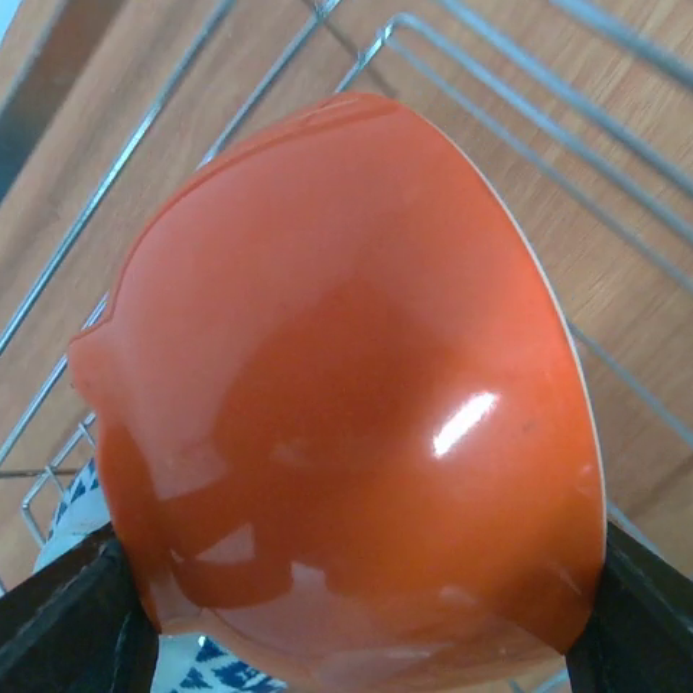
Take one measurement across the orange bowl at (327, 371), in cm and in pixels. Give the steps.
Real span ~ 6.8 cm
Edges: (104, 491), (569, 336)
Span in the image = sqrt((569 - 104)**2 + (491 - 336)**2) = 490 px
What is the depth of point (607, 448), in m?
0.191
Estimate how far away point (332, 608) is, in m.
0.074
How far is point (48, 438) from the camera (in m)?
0.308
